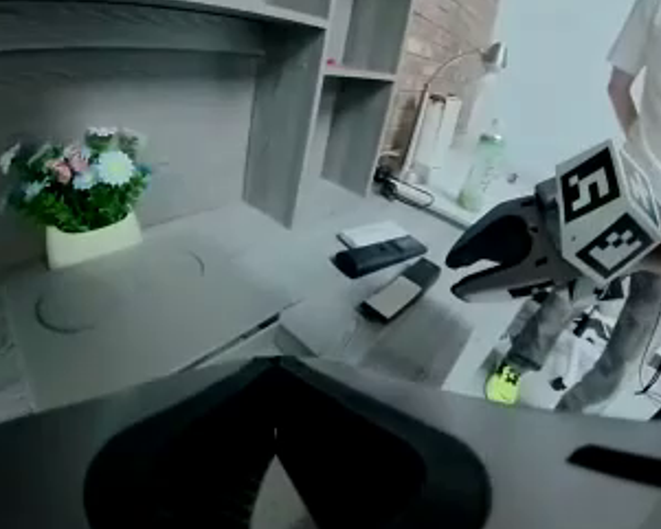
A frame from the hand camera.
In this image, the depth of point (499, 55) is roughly 25.8 inches.
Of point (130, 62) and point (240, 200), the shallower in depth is point (130, 62).
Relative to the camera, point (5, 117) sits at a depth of 9.1 inches.
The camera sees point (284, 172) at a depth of 20.8 inches.
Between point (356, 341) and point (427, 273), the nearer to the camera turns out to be point (356, 341).
